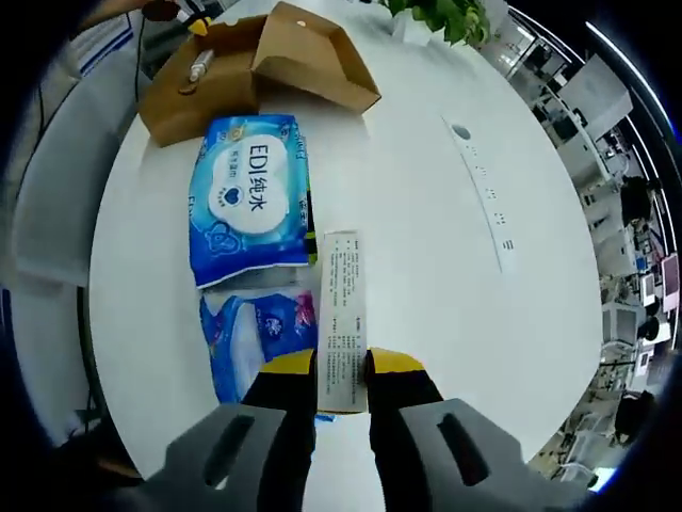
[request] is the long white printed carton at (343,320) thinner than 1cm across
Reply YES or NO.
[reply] NO
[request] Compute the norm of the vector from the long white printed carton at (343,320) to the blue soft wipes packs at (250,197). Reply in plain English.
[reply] Measured in 3D, the distance from the long white printed carton at (343,320) to the blue soft wipes packs at (250,197) is 13.1cm.
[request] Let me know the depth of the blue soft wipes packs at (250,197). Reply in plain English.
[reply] The blue soft wipes packs at (250,197) appears at a camera distance of 18.0cm.
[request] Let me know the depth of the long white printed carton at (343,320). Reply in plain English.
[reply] In camera coordinates, the long white printed carton at (343,320) has a depth of 12.2cm.
